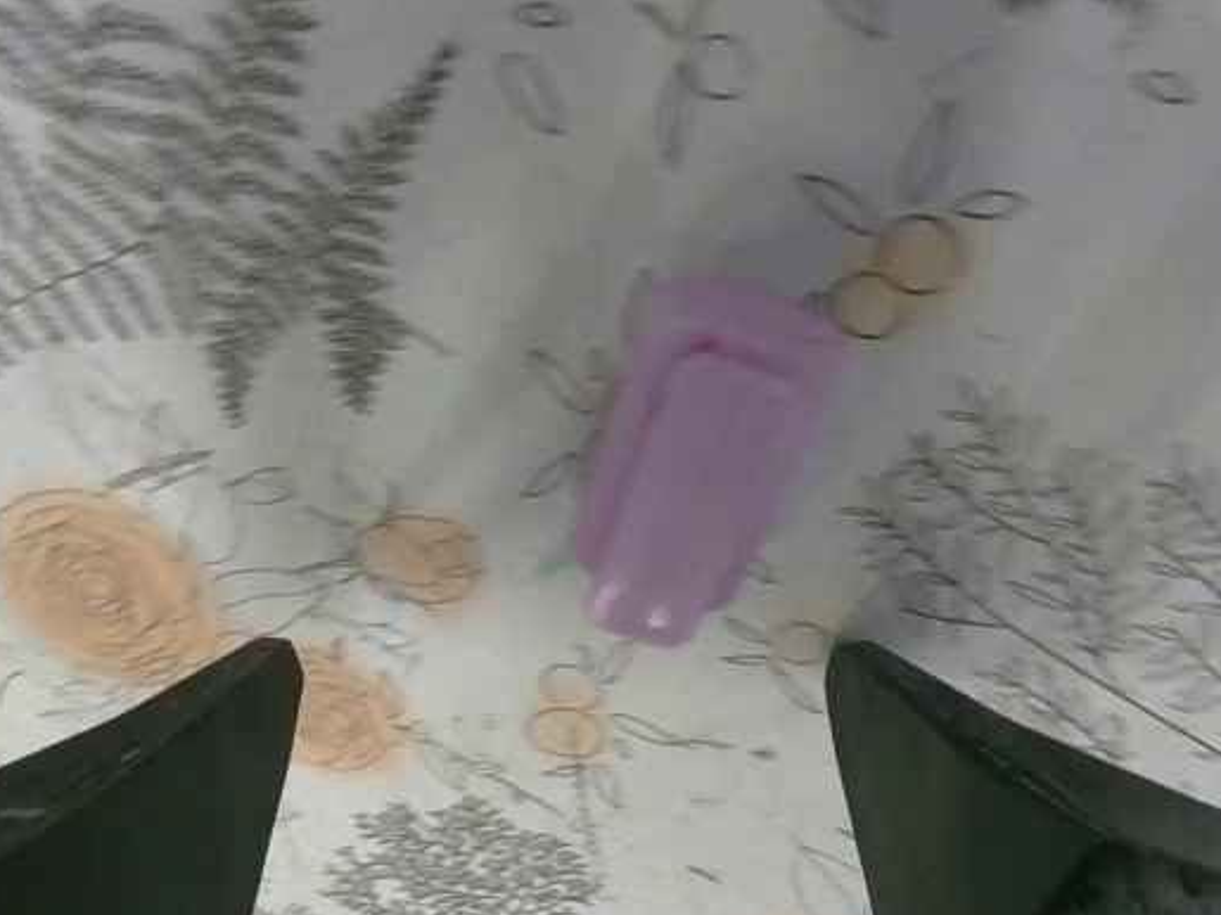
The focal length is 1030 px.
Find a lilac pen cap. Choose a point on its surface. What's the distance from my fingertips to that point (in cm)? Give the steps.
Where the fingertips would meet: at (561, 662), depth: about 14.9 cm
Lilac pen cap: at (736, 368), depth: about 12.5 cm
Forward = object depth - fingertip depth = 12.5 - 14.9 = -2.4 cm
Right of the fingertips: about 2.1 cm
Down from the fingertips: about -3.9 cm
Straight-line distance = sqrt(forward^2 + right^2 + down^2) = sqrt((-2.4)^2 + 2.1^2 + (-3.9)^2) = 5.0 cm
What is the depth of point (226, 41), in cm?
11.8
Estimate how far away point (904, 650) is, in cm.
14.9
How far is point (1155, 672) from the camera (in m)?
0.14
